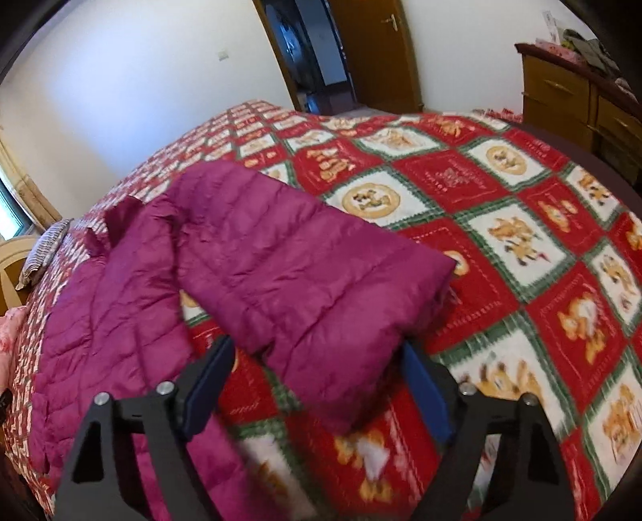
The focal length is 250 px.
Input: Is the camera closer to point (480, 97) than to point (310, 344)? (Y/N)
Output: N
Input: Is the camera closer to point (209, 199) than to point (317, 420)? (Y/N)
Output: N
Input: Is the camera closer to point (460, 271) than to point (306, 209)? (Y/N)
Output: Y
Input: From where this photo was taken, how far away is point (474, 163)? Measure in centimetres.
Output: 21.0 cm
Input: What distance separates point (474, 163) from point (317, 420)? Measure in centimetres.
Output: 28.8 cm
